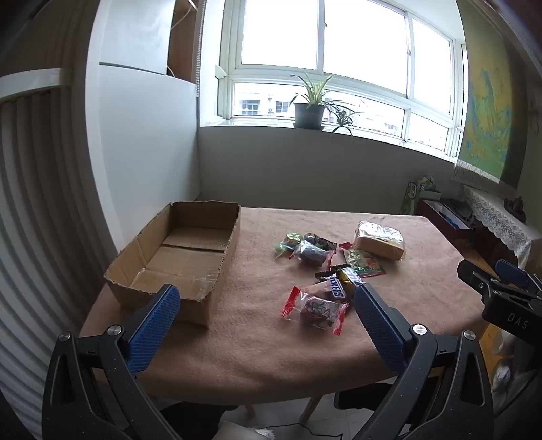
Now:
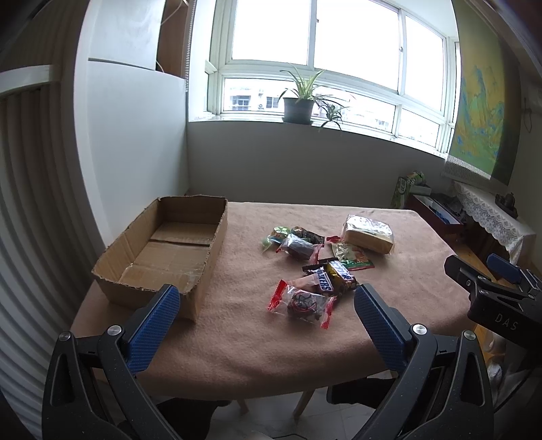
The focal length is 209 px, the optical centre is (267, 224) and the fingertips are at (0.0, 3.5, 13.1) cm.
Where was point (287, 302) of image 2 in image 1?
[300, 309]
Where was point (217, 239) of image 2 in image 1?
[231, 245]
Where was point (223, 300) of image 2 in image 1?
[236, 305]
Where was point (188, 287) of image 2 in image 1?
[202, 293]
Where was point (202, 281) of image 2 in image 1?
[216, 287]
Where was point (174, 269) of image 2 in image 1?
[187, 274]
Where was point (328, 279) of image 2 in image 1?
[341, 286]
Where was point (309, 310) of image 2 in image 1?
[322, 317]
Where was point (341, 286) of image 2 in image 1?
[353, 293]
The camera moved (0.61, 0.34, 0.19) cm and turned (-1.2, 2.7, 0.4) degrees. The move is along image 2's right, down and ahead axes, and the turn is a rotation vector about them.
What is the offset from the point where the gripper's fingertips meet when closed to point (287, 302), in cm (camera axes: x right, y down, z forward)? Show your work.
Match in image 1: (300, 309)
Lens distortion: small
Corrected for the turn = (300, 309) rotated by (1.2, -2.7, -0.4) degrees = (290, 303)
Shift in x = 290 − 287 = 3 px, too small to triangulate
Depth by eye ≈ 26.9 cm
Right of the camera ≈ 2.8 cm
Down from the camera ≈ 10.6 cm
From the fingertips = (right, down, depth) − fingertips = (2.8, 10.6, 26.9) − (0.0, 3.5, 13.1) = (2.8, 7.1, 13.8) cm
Would closing now pinch that exact spot? no
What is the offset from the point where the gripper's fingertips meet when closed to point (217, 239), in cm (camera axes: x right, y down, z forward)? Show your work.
Match in image 1: (231, 245)
Lens distortion: small
Corrected for the turn = (231, 245) rotated by (1.2, -2.7, -0.4) degrees = (221, 241)
Shift in x = 221 − 217 = 4 px, too small to triangulate
Depth by eye ≈ 32.6 cm
Right of the camera ≈ -8.0 cm
Down from the camera ≈ 2.4 cm
From the fingertips = (right, down, depth) − fingertips = (-8.0, 2.4, 32.6) − (0.0, 3.5, 13.1) = (-8.0, -1.1, 19.5) cm
Would closing now pinch that exact spot? no
